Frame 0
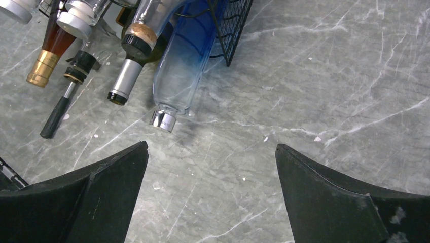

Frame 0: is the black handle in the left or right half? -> left
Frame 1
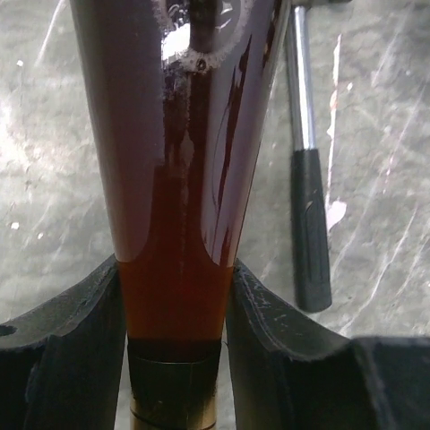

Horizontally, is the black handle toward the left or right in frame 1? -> right
